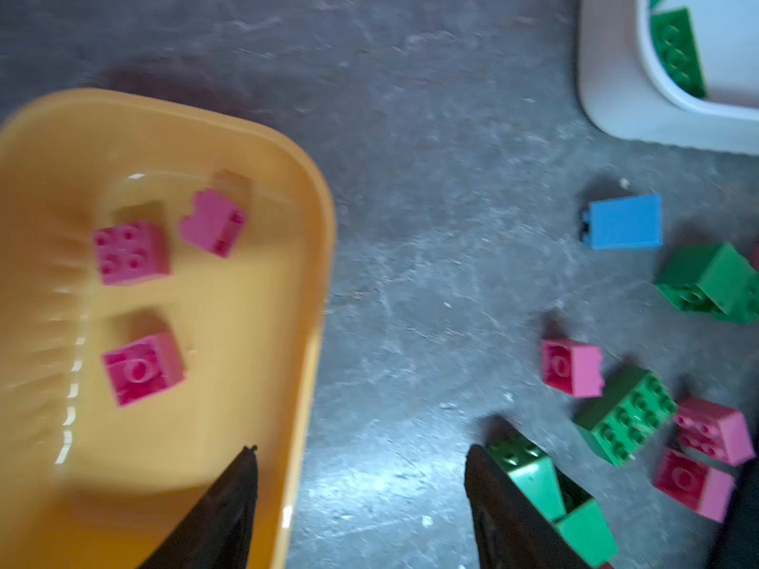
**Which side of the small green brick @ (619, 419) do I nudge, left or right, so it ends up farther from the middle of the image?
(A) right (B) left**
B

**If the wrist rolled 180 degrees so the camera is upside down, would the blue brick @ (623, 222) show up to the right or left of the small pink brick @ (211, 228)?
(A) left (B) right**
A

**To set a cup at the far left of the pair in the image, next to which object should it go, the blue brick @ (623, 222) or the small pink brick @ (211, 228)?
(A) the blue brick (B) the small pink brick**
B

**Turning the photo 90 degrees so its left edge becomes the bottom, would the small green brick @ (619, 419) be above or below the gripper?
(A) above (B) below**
A

